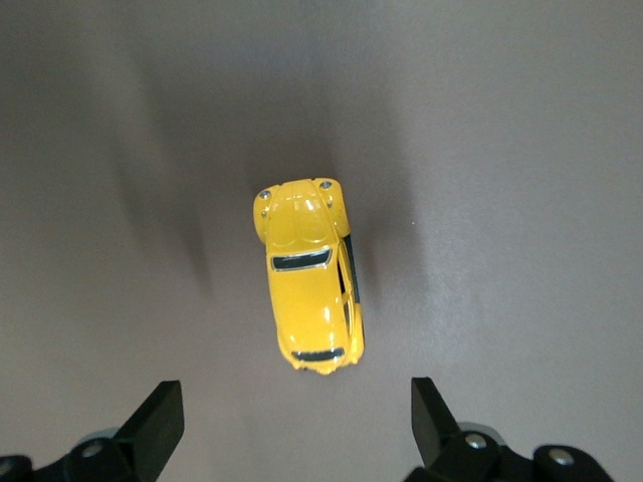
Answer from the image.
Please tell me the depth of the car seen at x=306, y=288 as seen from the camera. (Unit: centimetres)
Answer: ~17.9 centimetres
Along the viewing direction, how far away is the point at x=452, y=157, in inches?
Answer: ~7.9 inches
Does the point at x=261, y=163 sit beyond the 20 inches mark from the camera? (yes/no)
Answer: no
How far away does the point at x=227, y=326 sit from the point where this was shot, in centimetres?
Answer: ~23.2 centimetres
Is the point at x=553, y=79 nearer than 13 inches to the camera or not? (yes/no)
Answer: yes
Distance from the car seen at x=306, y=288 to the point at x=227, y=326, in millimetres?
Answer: ~78 millimetres
